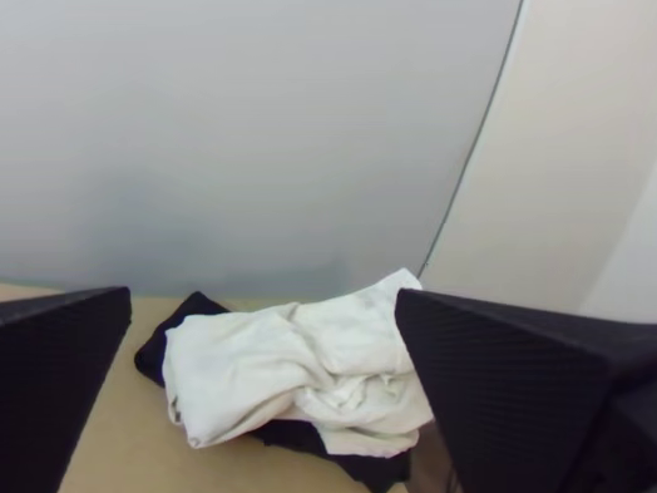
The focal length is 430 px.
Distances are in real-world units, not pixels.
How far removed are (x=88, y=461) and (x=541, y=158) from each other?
922 mm

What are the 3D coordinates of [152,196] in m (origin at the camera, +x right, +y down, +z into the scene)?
(-0.236, -0.065, 0.543)

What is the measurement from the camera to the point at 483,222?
856 mm

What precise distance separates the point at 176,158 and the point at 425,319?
499mm

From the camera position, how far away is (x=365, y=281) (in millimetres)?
816

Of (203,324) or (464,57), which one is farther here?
(464,57)

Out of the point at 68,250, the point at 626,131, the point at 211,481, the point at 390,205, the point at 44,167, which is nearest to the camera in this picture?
the point at 211,481

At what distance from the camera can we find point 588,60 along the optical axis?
73.4 centimetres

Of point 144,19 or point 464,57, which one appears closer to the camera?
point 144,19

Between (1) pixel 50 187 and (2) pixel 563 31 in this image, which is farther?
(2) pixel 563 31

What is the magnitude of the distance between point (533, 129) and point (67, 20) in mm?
811

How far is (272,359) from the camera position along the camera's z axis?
0.373 m

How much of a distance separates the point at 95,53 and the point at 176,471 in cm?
46.6

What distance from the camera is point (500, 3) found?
1.940ft

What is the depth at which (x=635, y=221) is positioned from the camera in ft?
4.056

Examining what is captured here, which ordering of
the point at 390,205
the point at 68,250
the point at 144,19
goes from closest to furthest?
the point at 144,19, the point at 68,250, the point at 390,205

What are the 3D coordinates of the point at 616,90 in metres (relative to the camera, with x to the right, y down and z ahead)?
(0.725, -0.342, 0.835)

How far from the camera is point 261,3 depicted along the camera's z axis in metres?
0.454

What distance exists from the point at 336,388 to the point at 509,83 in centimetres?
59.4

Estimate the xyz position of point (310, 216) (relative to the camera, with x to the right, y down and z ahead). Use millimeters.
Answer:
(-28, -47, 672)

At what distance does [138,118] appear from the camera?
47.5 centimetres

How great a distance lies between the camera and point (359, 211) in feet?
2.331

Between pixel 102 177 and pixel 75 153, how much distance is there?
0.160 feet
